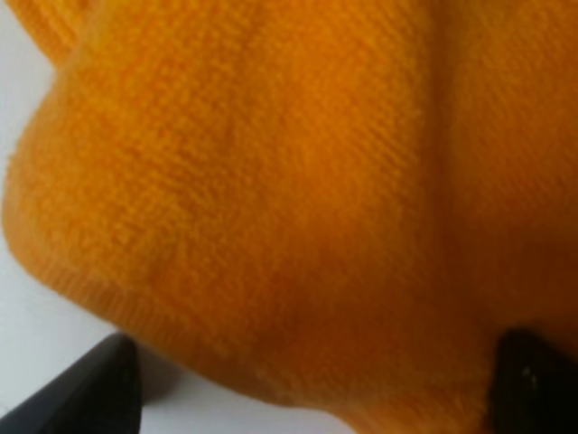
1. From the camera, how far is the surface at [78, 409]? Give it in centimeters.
~8.5 centimeters
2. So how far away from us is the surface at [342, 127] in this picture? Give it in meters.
~0.101 meters
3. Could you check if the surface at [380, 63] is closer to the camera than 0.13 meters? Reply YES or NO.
YES
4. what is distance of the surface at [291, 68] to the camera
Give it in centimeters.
~10.2 centimeters
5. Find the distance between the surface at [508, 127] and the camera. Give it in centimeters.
~10.2 centimeters
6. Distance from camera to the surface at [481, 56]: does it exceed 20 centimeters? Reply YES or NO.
NO
